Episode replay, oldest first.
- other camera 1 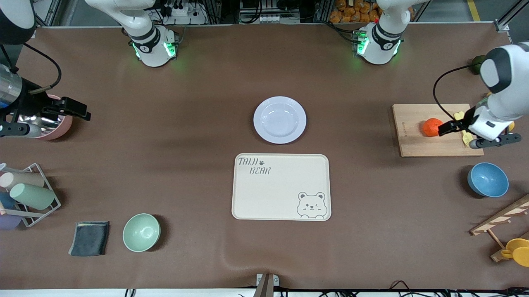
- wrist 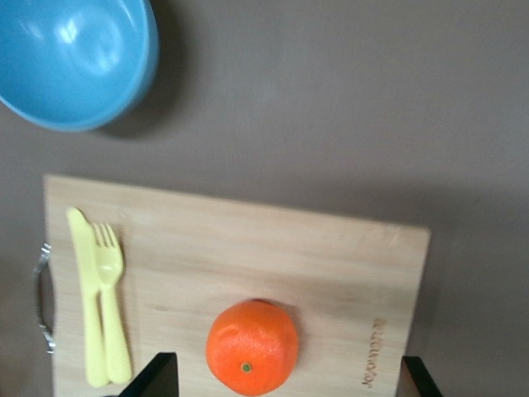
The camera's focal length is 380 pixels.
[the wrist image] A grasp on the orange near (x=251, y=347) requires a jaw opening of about 7.4 cm.
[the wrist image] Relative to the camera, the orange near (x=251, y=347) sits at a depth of 28.8 cm.
